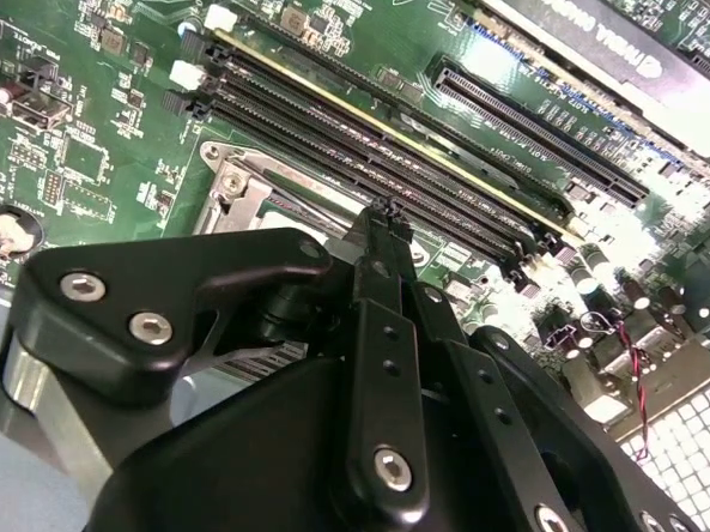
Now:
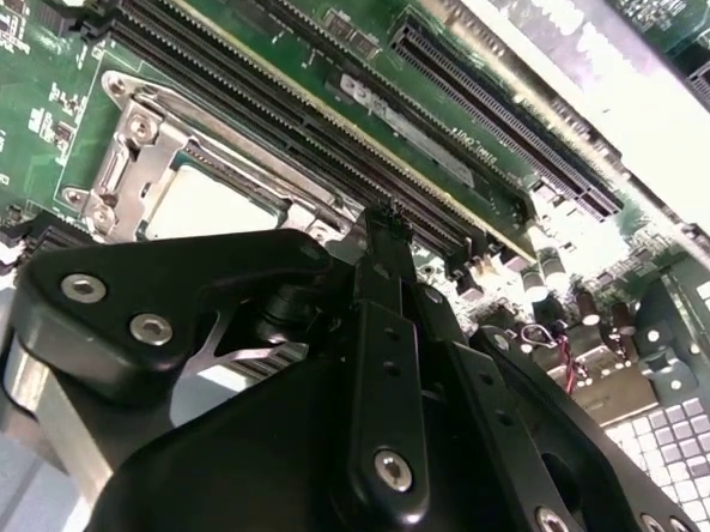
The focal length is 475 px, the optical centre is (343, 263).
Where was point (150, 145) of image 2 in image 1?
[240, 198]
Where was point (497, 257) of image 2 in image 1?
[547, 253]
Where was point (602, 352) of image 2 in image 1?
[659, 334]
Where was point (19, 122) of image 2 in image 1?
[129, 196]
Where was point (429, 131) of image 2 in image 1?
[472, 151]
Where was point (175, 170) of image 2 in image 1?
[260, 218]
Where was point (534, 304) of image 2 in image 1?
[587, 297]
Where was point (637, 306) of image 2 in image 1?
[682, 288]
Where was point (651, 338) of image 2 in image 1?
[703, 315]
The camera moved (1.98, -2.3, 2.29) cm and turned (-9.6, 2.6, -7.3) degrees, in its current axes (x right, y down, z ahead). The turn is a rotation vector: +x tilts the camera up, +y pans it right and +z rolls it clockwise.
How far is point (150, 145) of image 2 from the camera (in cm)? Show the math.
In image 1: (240, 198)
Lens distortion: small
Without the rotation = (240, 198) rotated by (9.6, -2.6, 7.3) degrees = (227, 98)
Parallax in x = 227 - 150 = 77 px
Pixels from centre = 227 - 343 = -116 px
Depth = (focal length * move right - pixels from centre * move ahead) / parallax = (475 * 1.98 - (-116) * 2.29) / 77 = (940.5 - (-265.64)) / 77 = 1206.14 / 77 = 15.7 cm
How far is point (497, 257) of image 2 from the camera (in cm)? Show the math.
In image 1: (547, 253)
Lens distortion: small
Without the rotation = (547, 253) rotated by (9.6, -2.6, 7.3) degrees = (529, 198)
Parallax in y = 198 - 257 = -59 px
Pixels from centre = 198 - 263 = -65 px
Depth = (focal length * move down - pixels from centre * move ahead) / parallax = (475 * (-2.3) - (-65) * 2.29) / (-59) = (-1092.5 - (-148.85)) / (-59) = -943.65 / (-59) = 16.0 cm
